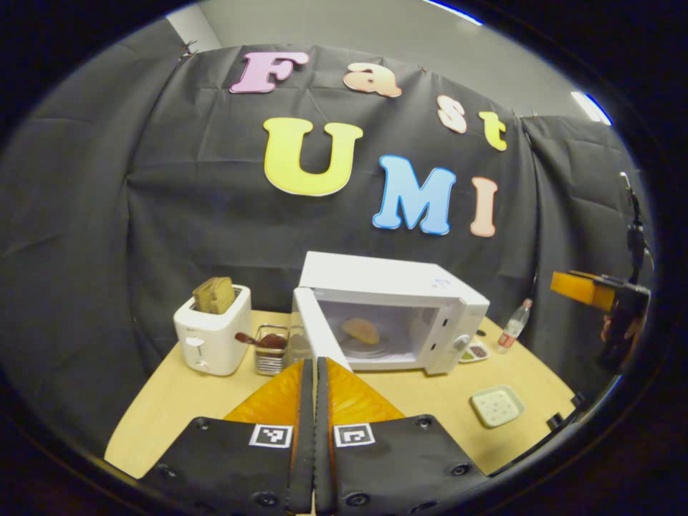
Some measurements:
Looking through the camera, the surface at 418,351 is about 53.3 centimetres away.
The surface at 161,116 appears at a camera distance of 46.6 centimetres.
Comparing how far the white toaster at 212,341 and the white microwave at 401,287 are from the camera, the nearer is the white toaster.
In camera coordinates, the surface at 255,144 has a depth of 63.3 centimetres.
